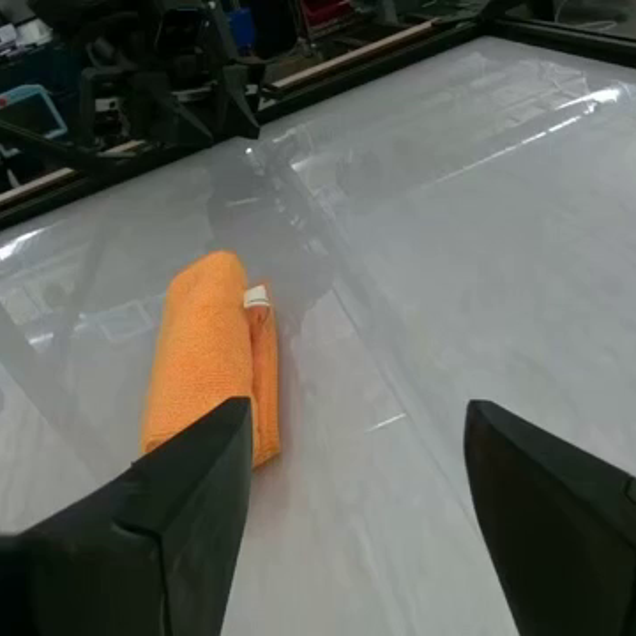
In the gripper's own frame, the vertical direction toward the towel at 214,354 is down.
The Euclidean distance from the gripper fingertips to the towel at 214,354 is 19.2 cm.
